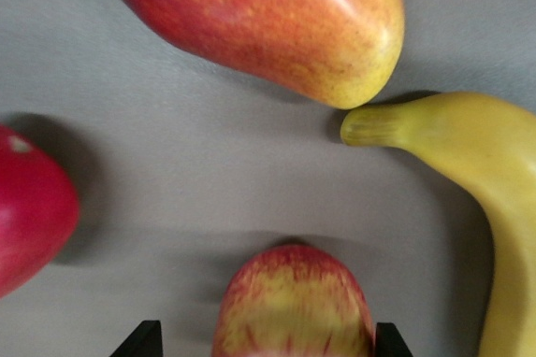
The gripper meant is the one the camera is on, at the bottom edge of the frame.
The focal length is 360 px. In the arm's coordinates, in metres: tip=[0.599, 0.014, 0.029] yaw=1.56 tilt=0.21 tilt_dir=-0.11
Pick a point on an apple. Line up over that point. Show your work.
Apple: pixel (293, 336)
Spot straight below the gripper: (268, 341)
Error right in the image ≈ 0.013 m
Error up in the image ≈ 0.022 m
Image right, in the arm's axes = (cos(yaw), sin(yaw)) = (cos(1.56), sin(1.56)) = (0.011, 1.000)
Image up, in the arm's axes = (-sin(yaw), cos(yaw)) = (-1.000, 0.011)
Move = error right × image right + error up × image up = 0.013 × (0.011, 1.000) + 0.022 × (-1.000, 0.011) = (-0.022, 0.013) m
Goal = tip + move = (0.599, 0.014) + (-0.022, 0.013) = (0.577, 0.027) m
Length of the move = √((-0.022)² + 0.013²) = 0.026 m
Lined up before moving (within 0.02 m)? 0.026 ≥ 0.02, so no
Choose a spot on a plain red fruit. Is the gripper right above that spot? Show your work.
Plain red fruit: pixel (21, 220)
Spot straight below the gripper: (268, 341)
Error right in the image ≈ -0.086 m
Error up in the image ≈ 0.066 m
Image right, in the arm's axes = (cos(yaw), sin(yaw)) = (cos(1.56), sin(1.56)) = (0.011, 1.000)
Image up, in the arm's axes = (-sin(yaw), cos(yaw)) = (-1.000, 0.011)
Move = error right × image right + error up × image up = -0.086 × (0.011, 1.000) + 0.066 × (-1.000, 0.011) = (-0.067, -0.085) m
Goal = tip + move = (0.599, 0.014) + (-0.067, -0.085) = (0.532, -0.071) m
Length of the move = √((-0.067)² + (-0.085)²) = 0.108 m
Lined up (within 0.02 m)? 0.108 ≥ 0.02, so no
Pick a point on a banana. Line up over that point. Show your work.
Banana: pixel (527, 248)
Spot straight below the gripper: (268, 341)
Error right in the image ≈ 0.110 m
Error up in the image ≈ 0.044 m
Image right, in the arm's axes = (cos(yaw), sin(yaw)) = (cos(1.56), sin(1.56)) = (0.011, 1.000)
Image up, in the arm's axes = (-sin(yaw), cos(yaw)) = (-1.000, 0.011)
Move = error right × image right + error up × image up = 0.110 × (0.011, 1.000) + 0.044 × (-1.000, 0.011) = (-0.043, 0.110) m
Goal = tip + move = (0.599, 0.014) + (-0.043, 0.110) = (0.556, 0.124) m
Length of the move = √((-0.043)² + 0.110²) = 0.118 m
Lined up before moving (within 0.02 m)? 0.118 ≥ 0.02, so no
